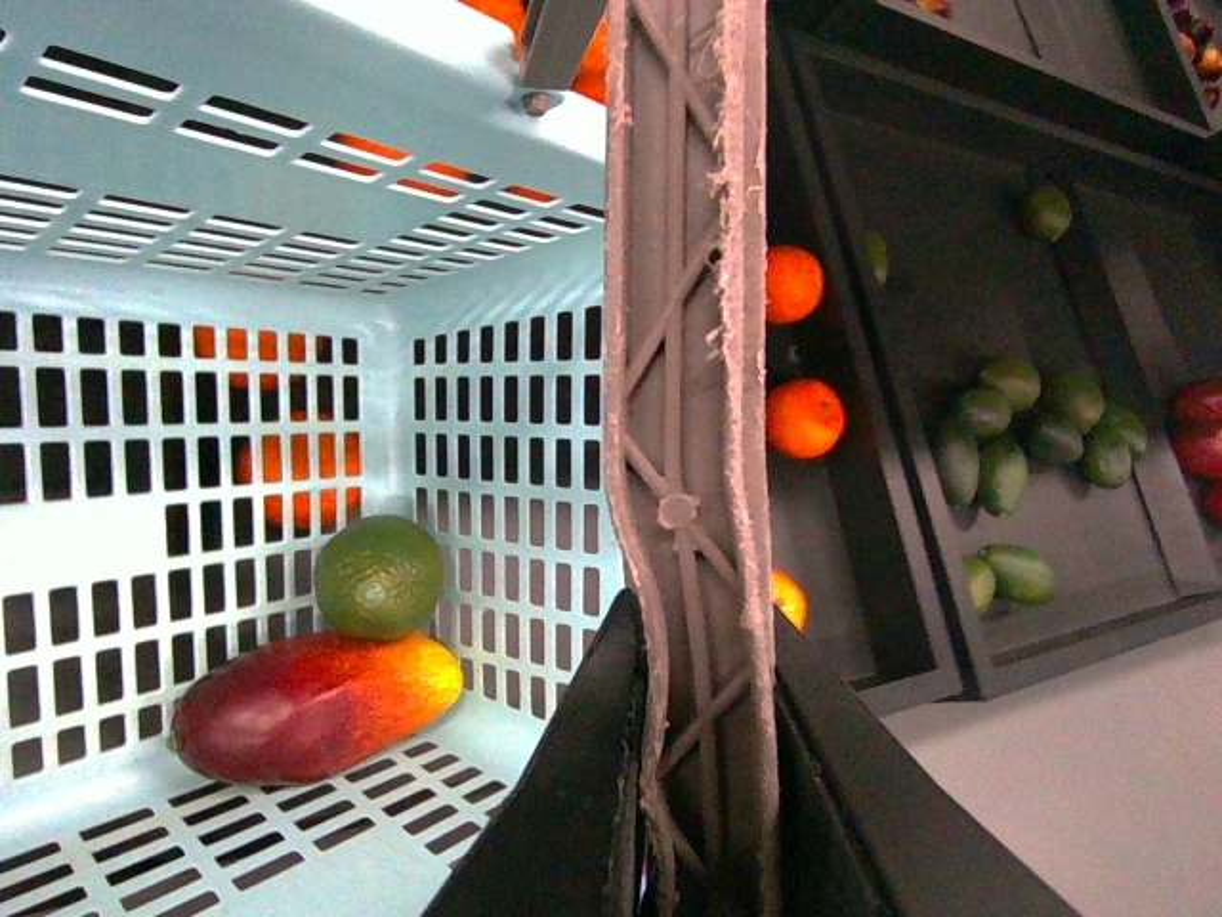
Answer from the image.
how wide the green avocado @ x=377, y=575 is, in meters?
0.055
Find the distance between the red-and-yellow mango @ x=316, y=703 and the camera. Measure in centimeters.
30.2
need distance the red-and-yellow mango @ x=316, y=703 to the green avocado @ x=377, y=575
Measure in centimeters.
5.6
